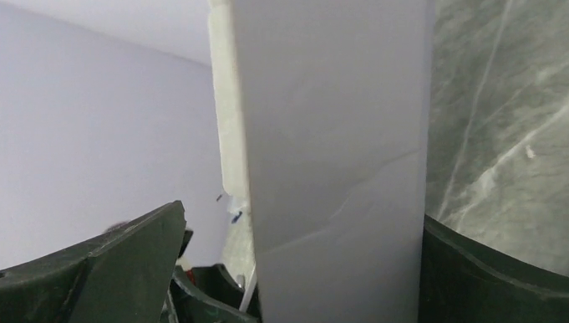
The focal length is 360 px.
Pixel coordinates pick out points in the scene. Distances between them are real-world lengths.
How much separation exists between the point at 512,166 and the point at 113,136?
841 mm

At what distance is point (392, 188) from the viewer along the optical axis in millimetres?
100

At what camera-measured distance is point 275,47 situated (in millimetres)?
88

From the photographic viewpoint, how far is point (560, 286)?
64 mm

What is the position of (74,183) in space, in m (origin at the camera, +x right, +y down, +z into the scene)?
(-0.465, 0.049, 0.822)

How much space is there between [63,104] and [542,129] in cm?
90.4

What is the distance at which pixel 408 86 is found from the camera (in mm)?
93

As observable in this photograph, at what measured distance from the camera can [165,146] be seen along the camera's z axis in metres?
0.890

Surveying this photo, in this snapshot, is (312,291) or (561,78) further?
(561,78)

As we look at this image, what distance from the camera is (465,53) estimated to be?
0.258 metres

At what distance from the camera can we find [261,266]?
0.103 m

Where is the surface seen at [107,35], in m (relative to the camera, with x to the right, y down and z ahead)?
(-0.415, -0.295, 0.868)

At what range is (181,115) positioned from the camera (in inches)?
35.72

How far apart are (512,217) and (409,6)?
0.156 metres

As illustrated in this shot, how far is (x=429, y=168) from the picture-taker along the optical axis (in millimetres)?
264

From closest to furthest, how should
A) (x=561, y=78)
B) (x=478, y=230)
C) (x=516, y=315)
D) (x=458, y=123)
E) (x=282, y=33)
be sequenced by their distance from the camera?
(x=516, y=315) < (x=282, y=33) < (x=561, y=78) < (x=478, y=230) < (x=458, y=123)

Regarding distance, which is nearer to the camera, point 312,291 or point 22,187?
point 312,291

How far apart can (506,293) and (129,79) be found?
93.2 cm

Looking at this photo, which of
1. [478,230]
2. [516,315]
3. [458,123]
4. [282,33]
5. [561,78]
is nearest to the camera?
[516,315]

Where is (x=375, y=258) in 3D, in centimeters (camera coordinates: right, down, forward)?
(2.7, 2.9, 10.5)

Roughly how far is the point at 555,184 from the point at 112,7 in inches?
30.97

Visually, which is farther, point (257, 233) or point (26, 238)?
point (26, 238)

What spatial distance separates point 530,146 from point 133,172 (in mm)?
830
